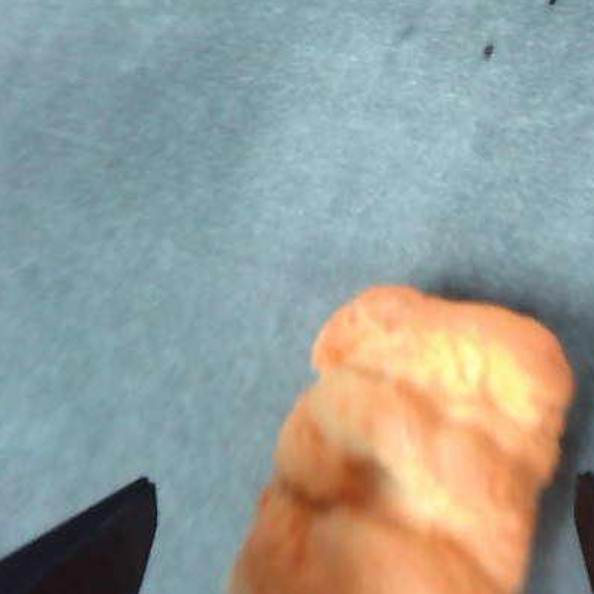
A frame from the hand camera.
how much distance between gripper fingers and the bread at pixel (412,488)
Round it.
1 centimetre
